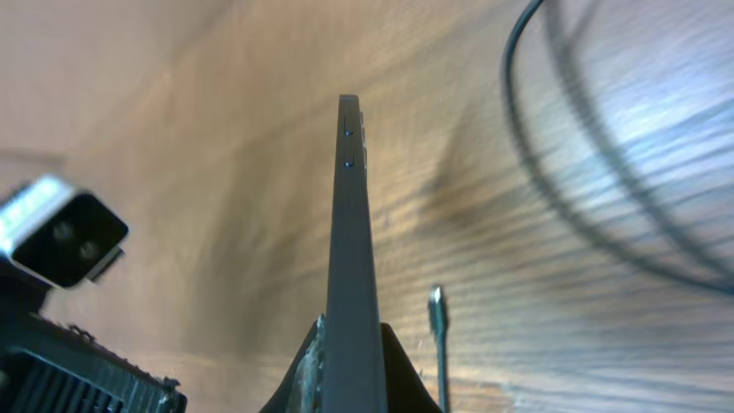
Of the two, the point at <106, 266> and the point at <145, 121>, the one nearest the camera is the point at <106, 266>.
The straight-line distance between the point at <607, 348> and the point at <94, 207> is 27.3 cm.
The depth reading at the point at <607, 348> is 19.4 cm.
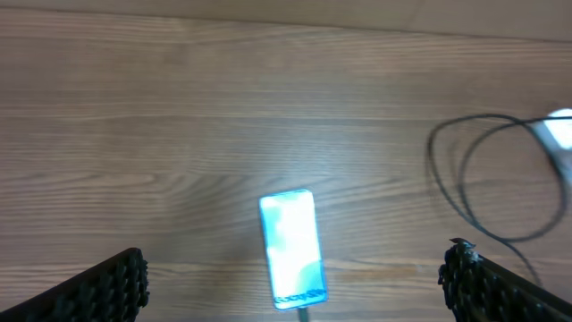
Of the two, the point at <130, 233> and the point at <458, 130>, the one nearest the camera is the point at <130, 233>.
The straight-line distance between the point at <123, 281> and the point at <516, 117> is 61.8 cm.
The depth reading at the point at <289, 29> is 48.4 cm.
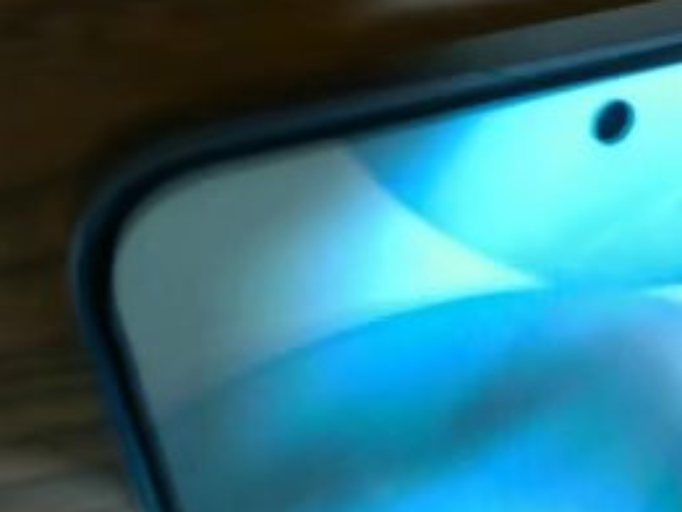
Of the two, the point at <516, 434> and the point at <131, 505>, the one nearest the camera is the point at <516, 434>.
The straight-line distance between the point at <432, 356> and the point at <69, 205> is 3.6 cm.
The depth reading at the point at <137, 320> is 7.1 cm.
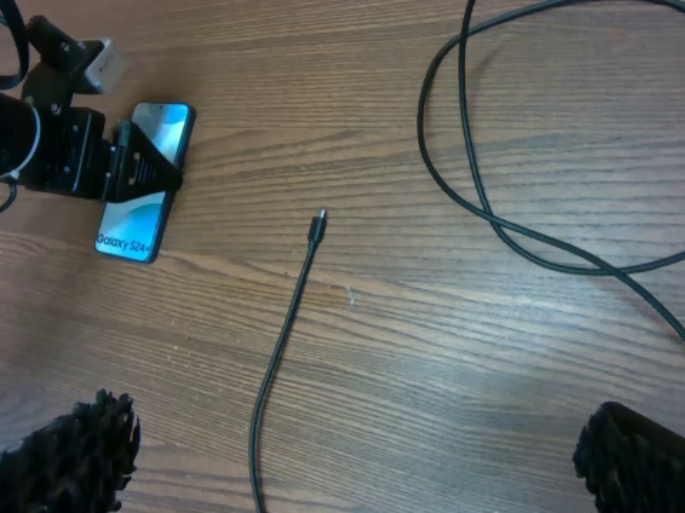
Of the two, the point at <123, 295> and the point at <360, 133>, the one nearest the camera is the point at <360, 133>.
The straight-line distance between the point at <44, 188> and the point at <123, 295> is 12.3 cm.
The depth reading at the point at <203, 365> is 40.3 cm.
